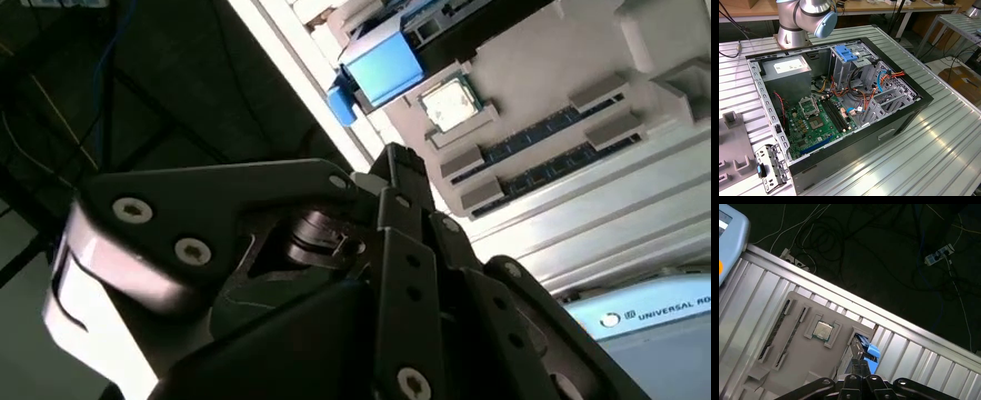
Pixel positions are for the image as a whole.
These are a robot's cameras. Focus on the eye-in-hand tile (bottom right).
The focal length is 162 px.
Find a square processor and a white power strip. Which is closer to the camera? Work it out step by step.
Square processor: pixel (822, 330), depth ≈ 34.2 cm
White power strip: pixel (938, 254), depth ≈ 120.7 cm
Comparison: 34.2 < 120.7
Closer to the camera: square processor
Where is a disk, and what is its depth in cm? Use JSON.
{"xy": [871, 351], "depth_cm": 20.0}
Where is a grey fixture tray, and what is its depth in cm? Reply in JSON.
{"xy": [797, 367], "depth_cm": 35.2}
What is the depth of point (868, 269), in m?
1.20
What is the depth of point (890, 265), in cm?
121.0
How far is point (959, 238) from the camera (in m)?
1.23
